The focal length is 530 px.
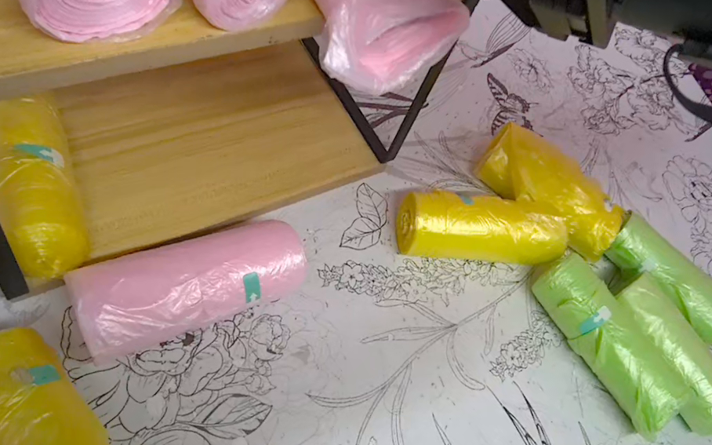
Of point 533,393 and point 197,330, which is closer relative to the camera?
point 197,330

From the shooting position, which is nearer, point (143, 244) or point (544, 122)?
point (143, 244)

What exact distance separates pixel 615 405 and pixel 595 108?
0.348 m

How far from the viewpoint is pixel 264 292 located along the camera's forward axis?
35.5cm

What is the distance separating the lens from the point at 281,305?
38.9cm

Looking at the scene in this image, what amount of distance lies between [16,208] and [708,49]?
1.102 ft

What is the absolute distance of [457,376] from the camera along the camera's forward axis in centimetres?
39.7

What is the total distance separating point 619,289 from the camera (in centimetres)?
45.0

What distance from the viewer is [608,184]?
56.4 cm

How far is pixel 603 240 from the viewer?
1.516ft

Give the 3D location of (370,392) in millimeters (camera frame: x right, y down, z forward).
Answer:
(11, 115, 372)

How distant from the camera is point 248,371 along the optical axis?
358 mm

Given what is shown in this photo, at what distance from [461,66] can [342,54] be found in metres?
0.370

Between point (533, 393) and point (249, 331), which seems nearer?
point (249, 331)

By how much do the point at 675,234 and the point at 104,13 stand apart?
0.568 m

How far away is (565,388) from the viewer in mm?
418

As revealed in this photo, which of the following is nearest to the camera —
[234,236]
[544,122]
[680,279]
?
[234,236]

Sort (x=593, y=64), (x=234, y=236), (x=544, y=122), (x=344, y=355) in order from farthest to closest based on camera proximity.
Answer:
(x=593, y=64) > (x=544, y=122) > (x=344, y=355) > (x=234, y=236)

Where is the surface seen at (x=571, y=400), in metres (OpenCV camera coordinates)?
(0.179, 0.139, 0.414)

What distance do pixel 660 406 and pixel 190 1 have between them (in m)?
0.412

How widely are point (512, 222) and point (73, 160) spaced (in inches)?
12.93

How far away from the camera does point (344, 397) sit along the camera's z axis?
366mm

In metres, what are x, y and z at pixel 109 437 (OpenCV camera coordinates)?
(-0.144, 0.120, 0.316)
